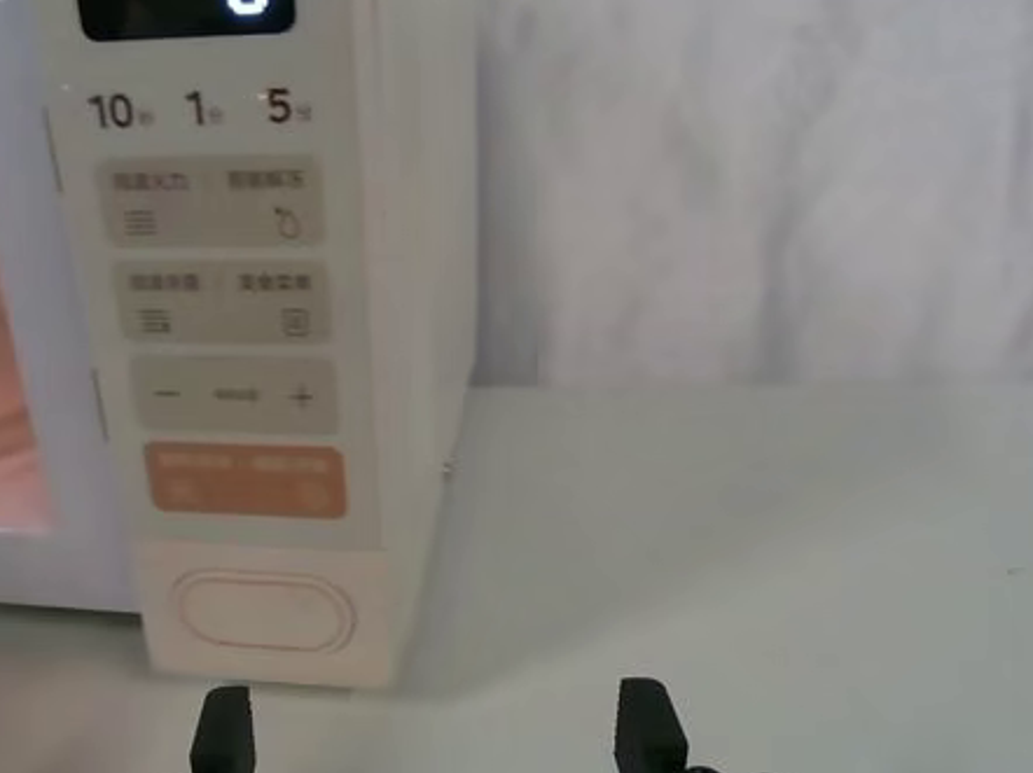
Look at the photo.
**Question:** What's the z-distance of the pill-shaped button seen at column 260, row 610 from the camera? A rough figure will do. Say it as you would aloud.
**Answer:** Two hundred eighty millimetres

**Question:** What would the pill-shaped button seen at column 260, row 610 measure tip to tip? A rough figure will do. Say it as you would aloud.
**Answer:** Fifty-seven millimetres

